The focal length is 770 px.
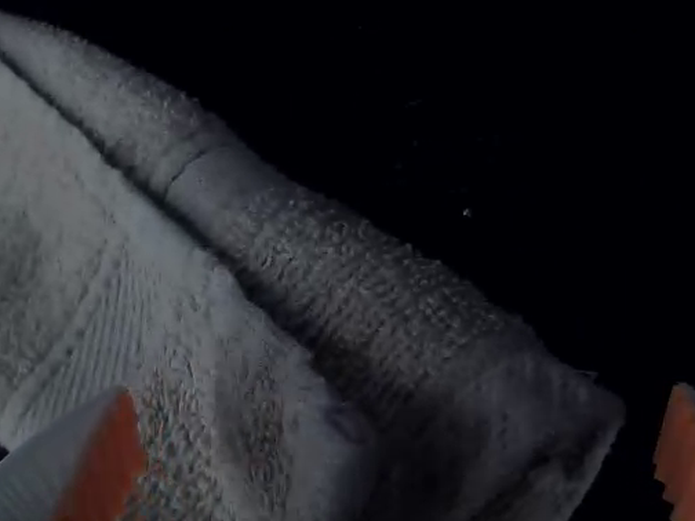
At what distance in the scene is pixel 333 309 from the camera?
4.44 inches

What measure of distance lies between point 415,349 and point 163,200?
60 millimetres

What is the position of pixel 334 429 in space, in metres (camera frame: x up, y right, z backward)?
(-0.023, -0.002, -0.101)

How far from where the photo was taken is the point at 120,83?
0.515ft

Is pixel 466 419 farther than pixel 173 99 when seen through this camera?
No

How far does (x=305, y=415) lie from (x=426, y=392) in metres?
0.017

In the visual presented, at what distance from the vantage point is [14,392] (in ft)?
0.474

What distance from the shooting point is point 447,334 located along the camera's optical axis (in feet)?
0.348

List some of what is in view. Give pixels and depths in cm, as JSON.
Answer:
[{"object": "towel", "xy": [338, 301], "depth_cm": 11.3}]

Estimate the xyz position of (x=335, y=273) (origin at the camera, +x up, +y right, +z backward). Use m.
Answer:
(-0.002, -0.002, -0.115)

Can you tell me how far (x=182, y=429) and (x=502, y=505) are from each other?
0.184 ft

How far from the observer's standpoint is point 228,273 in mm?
121

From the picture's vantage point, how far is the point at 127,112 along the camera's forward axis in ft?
0.499

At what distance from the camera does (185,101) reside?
15.2 cm

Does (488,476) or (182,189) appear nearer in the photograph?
(488,476)

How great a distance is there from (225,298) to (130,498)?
0.041m

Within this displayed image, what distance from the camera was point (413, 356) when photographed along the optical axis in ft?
0.347
